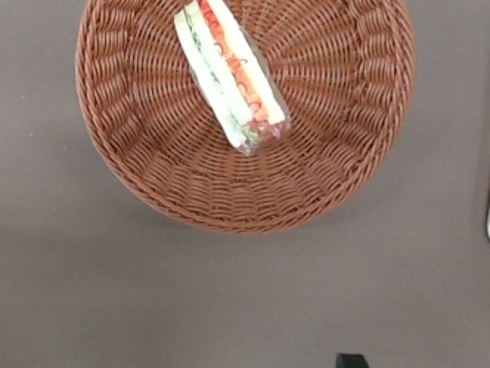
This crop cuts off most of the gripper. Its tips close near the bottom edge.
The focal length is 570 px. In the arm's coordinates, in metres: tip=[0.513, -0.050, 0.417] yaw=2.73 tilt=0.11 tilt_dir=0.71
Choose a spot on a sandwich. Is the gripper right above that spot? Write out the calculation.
Sandwich: at (230, 70)
Spot straight below the gripper: (218, 122)
Offset right in the picture ≈ 0.013 m
Offset up in the picture ≈ 0.056 m
Picture right, in the arm's axes = (cos(yaw), sin(yaw)) = (cos(2.73), sin(2.73)) = (-0.916, 0.400)
Picture up, in the arm's axes = (-sin(yaw), cos(yaw)) = (-0.400, -0.916)
Move = offset right · picture right + offset up · picture up = 0.013 · (-0.916, 0.400) + 0.056 · (-0.400, -0.916) = (-0.034, -0.046) m
Target = tip + move = (0.513, -0.050) + (-0.034, -0.046) = (0.479, -0.096) m
Length of the move = √((-0.034)² + (-0.046)²) = 0.057 m
Lined up (within 0.02 m)? 0.057 ≥ 0.02, so no
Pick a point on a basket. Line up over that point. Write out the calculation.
Basket: at (329, 133)
Spot straight below the gripper: (218, 122)
Offset right in the picture ≈ 0.107 m
Offset up in the picture ≈ -0.011 m
Picture right, in the arm's axes = (cos(yaw), sin(yaw)) = (cos(2.73), sin(2.73)) = (-0.916, 0.400)
Picture up, in the arm's axes = (-sin(yaw), cos(yaw)) = (-0.400, -0.916)
Move = offset right · picture right + offset up · picture up = 0.107 · (-0.916, 0.400) + (-0.011) · (-0.400, -0.916) = (-0.094, 0.053) m
Target = tip + move = (0.513, -0.050) + (-0.094, 0.053) = (0.419, 0.003) m
Length of the move = √((-0.094)² + 0.053²) = 0.108 m
Lined up before moving (within 0.02 m)? 0.108 ≥ 0.02, so no
